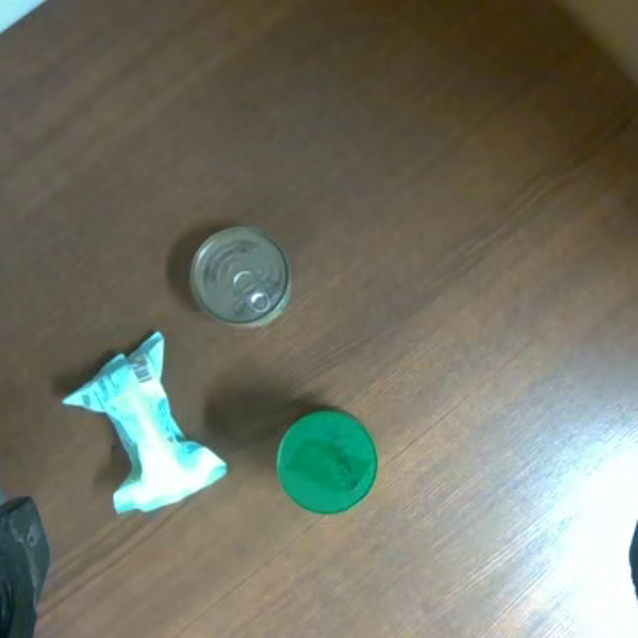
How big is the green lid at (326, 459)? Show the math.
Physical span ≈ 6.4 cm
Endpoints: (326, 412), (326, 513)
Span in the image = 513 − 412 = 101 px
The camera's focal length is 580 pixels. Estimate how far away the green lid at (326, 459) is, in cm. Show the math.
Distance from the camera = focal length × physical span ÷ span in the image = 580 × 6.4 ÷ 101 = 36.8 cm
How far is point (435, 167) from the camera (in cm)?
48.6
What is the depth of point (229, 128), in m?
0.49
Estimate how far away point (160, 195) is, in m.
0.48
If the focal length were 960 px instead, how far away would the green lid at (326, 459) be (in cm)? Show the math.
Distance from the camera = focal length × physical span ÷ span in the image = 960 × 6.4 ÷ 101 = 60.8 cm
